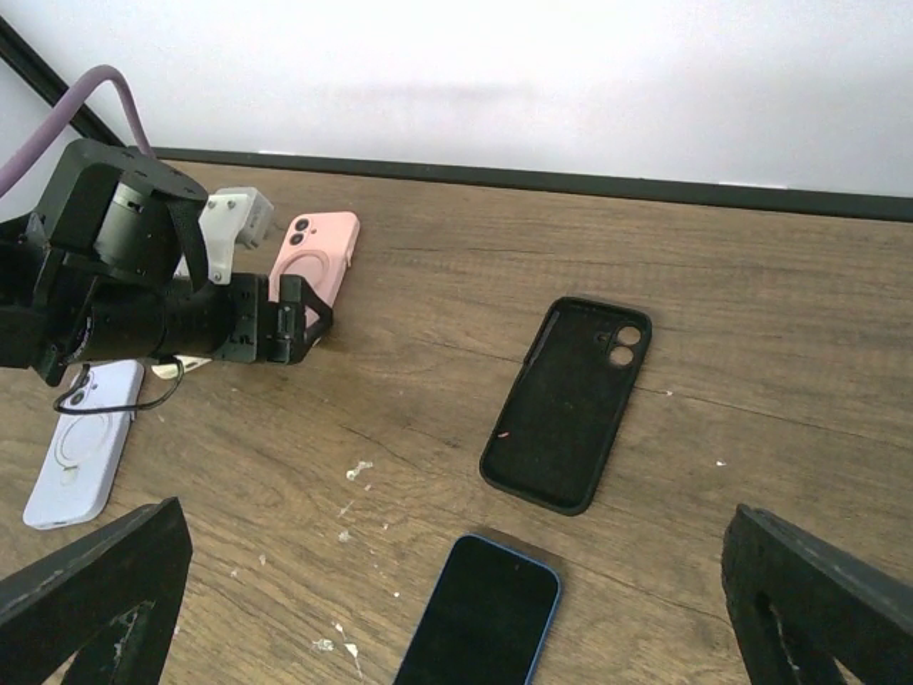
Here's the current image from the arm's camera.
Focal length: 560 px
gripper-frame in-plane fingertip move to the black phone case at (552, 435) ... 6.1 centimetres right, 14.2 centimetres down
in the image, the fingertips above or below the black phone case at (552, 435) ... below
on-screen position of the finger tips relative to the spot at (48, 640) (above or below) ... above
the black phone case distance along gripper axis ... 23.8 centimetres
